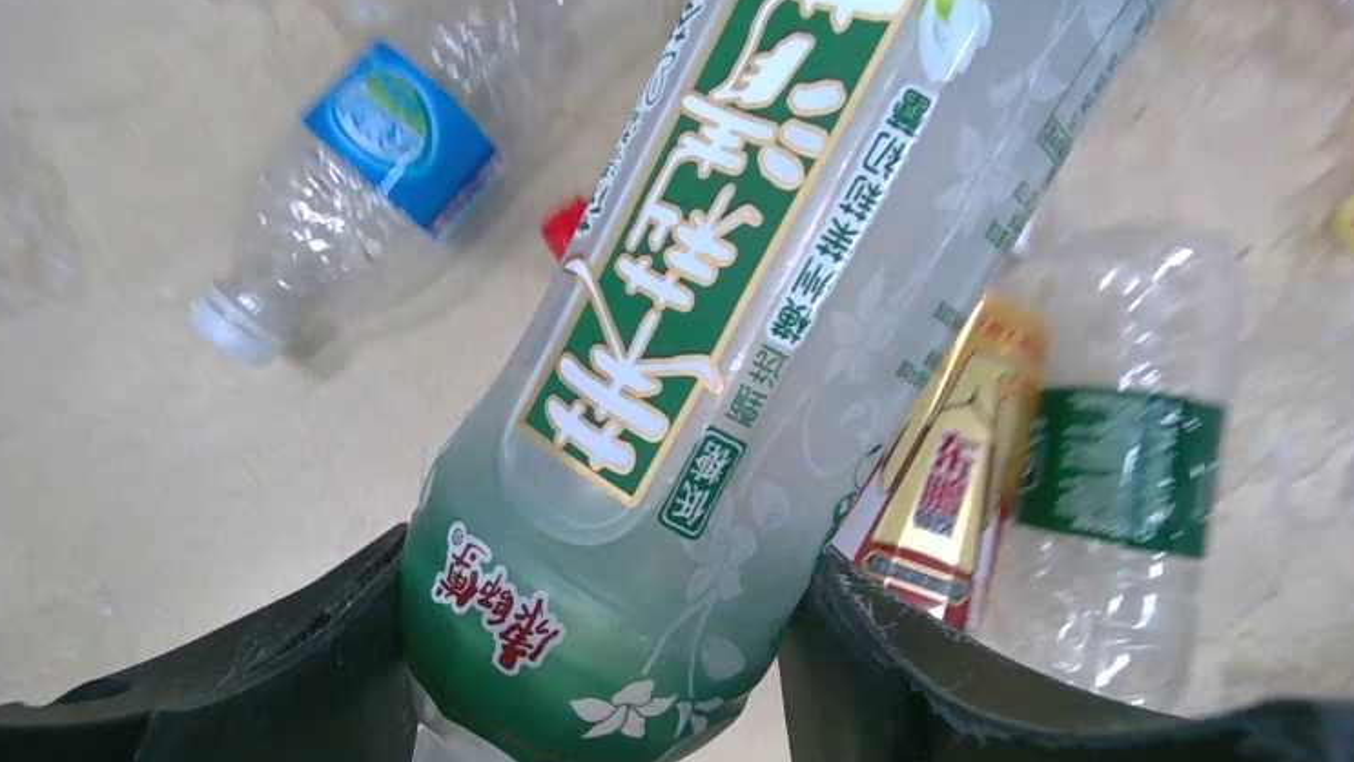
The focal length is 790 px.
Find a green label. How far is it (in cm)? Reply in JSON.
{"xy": [1127, 445], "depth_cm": 27.0}
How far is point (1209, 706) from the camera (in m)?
0.328
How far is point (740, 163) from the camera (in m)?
0.094
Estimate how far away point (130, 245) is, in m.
0.309
